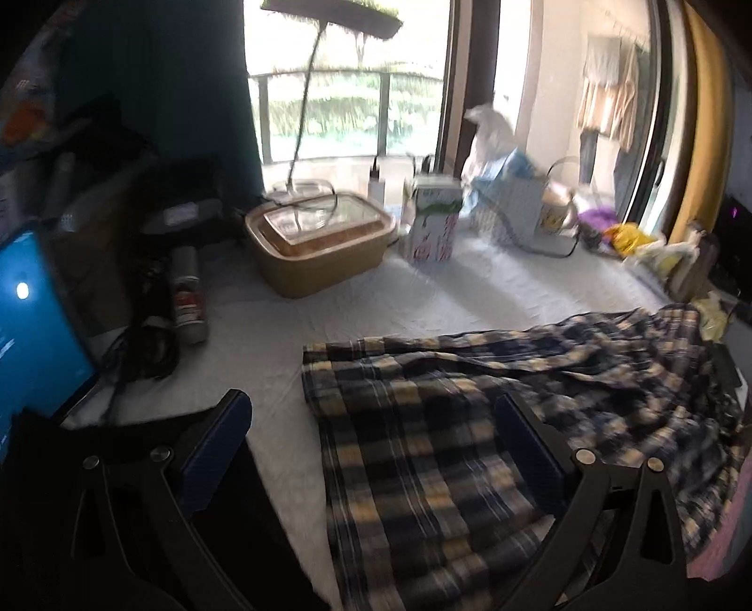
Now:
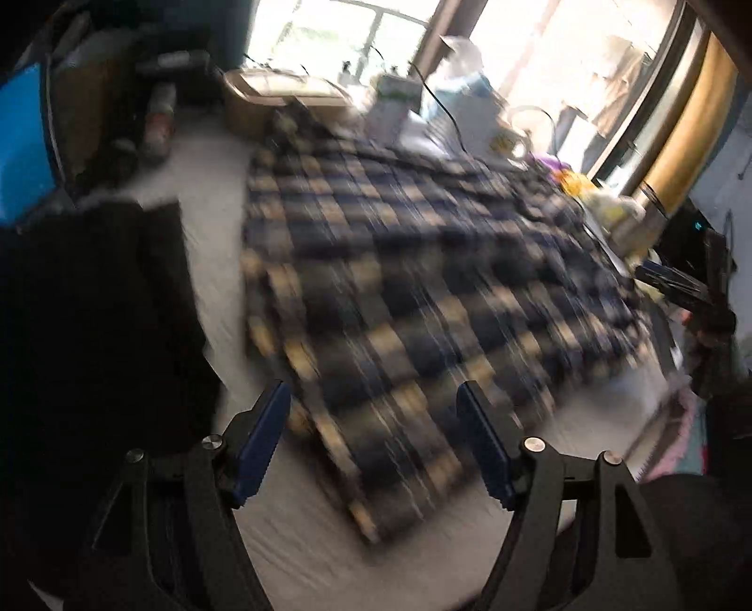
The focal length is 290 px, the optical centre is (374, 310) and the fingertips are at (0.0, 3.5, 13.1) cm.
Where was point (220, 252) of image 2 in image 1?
[294, 468]
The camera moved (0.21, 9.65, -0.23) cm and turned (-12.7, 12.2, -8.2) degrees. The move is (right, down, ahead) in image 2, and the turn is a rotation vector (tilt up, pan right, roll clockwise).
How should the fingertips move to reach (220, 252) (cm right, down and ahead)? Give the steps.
Match in image 1: (294, 468)
Lens distortion: too large to triangulate
Estimated depth ≈ 17.2 cm
Right of the camera ≈ -10.4 cm
Down from the camera ≈ -3.9 cm
From the fingertips = (right, down, depth) - fingertips = (-10.4, -3.9, 17.2) - (0.0, 3.5, 13.1) = (-10.4, -7.4, 4.1) cm
Between the fingers? no
